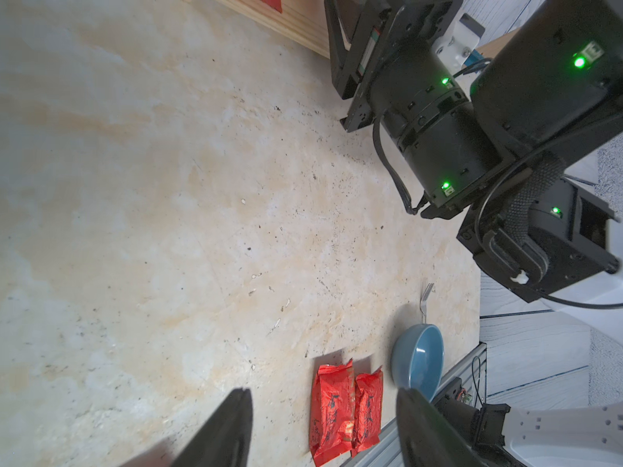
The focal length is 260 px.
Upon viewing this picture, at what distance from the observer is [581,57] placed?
4.17 inches

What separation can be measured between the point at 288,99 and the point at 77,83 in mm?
162

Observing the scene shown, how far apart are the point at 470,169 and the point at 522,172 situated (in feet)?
0.09

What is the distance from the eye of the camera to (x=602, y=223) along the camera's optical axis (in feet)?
0.52

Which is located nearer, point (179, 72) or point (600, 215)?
point (600, 215)

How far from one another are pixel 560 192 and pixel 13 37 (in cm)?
32.5

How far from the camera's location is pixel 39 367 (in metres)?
0.15

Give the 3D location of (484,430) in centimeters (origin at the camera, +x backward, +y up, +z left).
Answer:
(-40.5, -30.2, -28.2)

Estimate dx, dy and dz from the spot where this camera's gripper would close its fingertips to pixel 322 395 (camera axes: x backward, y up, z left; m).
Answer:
(-0.180, -0.108, -0.010)

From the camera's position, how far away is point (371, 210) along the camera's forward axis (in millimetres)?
358

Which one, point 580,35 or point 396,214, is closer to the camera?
point 580,35

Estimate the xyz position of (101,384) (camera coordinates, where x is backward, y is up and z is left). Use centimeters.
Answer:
(-16.7, -9.1, 13.6)

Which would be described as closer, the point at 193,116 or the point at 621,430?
the point at 193,116

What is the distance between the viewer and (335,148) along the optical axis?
31.3cm

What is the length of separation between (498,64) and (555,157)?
0.06 meters

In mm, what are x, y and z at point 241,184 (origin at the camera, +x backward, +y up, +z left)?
(-233, 39, 61)

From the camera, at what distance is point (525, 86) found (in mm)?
122

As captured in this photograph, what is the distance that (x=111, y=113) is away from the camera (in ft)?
0.57

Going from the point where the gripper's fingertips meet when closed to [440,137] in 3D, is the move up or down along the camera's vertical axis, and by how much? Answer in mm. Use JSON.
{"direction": "up", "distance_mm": 112}

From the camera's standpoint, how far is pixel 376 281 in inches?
14.35

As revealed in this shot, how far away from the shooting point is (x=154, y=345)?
0.19 m

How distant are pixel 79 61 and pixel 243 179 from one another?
0.12m

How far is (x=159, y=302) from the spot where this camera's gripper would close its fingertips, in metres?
0.15

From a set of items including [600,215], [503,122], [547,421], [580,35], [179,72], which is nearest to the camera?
[580,35]

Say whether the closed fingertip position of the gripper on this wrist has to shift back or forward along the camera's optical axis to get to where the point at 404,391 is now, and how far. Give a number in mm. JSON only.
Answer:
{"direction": "back", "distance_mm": 17}

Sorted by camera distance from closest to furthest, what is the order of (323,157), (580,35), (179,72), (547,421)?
1. (580,35)
2. (179,72)
3. (323,157)
4. (547,421)

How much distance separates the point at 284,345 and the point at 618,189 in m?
0.74
